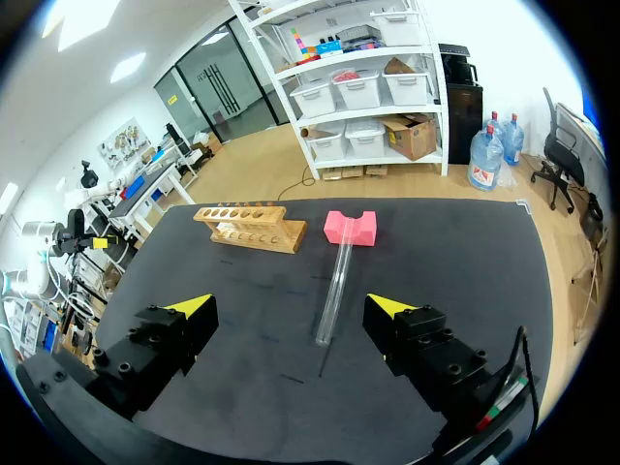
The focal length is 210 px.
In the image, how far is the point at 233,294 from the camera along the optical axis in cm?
35.5

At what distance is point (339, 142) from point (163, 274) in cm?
144.8

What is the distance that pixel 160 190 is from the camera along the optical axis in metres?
3.497

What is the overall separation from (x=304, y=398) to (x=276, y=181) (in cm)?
202.7

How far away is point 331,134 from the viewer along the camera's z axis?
59.05 inches

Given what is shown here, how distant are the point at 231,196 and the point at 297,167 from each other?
2.752ft

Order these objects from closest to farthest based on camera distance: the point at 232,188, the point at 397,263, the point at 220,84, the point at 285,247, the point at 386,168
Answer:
the point at 397,263, the point at 285,247, the point at 386,168, the point at 232,188, the point at 220,84

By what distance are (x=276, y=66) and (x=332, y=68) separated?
1.244m

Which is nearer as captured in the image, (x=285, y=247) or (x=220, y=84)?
(x=285, y=247)

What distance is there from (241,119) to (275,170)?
213.5 cm

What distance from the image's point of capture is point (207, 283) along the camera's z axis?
1.304 ft

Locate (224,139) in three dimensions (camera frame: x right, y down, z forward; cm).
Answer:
(-160.0, -191.7, 404.9)

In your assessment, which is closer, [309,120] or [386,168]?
[309,120]

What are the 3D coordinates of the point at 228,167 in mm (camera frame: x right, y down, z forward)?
(-1057, -904, 2955)

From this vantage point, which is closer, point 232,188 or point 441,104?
point 441,104

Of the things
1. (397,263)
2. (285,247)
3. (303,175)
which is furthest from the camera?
(303,175)

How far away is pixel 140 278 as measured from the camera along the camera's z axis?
51.0 cm

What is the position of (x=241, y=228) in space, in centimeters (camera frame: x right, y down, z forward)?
(-12.3, 0.6, 44.8)

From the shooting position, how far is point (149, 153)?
11.403 ft

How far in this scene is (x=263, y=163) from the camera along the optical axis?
2.527 metres

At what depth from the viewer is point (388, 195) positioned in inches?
54.11

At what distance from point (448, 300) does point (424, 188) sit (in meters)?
1.352

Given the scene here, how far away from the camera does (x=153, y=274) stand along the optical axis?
495mm
